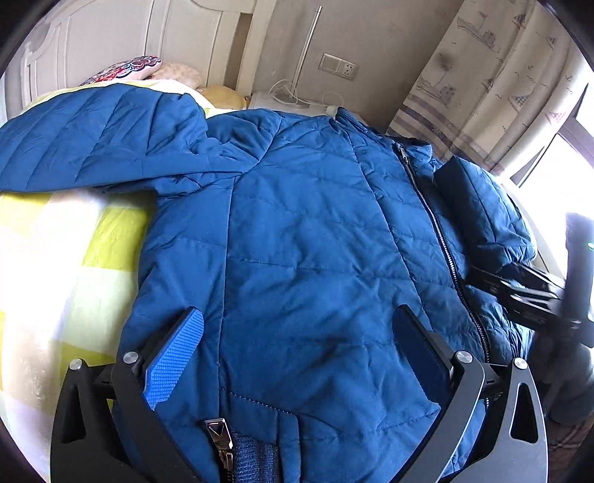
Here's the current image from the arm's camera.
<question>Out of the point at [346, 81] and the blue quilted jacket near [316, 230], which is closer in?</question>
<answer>the blue quilted jacket near [316, 230]</answer>
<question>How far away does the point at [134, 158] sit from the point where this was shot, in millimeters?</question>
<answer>about 134 mm</answer>
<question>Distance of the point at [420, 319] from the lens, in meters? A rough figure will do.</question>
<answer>about 0.15 m</answer>
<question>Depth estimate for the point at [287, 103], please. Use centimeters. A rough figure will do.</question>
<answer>about 77 cm</answer>
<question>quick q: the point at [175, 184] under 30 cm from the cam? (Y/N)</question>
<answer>Y</answer>
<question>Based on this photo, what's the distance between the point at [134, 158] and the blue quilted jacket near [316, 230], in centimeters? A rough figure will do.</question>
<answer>about 16 cm</answer>
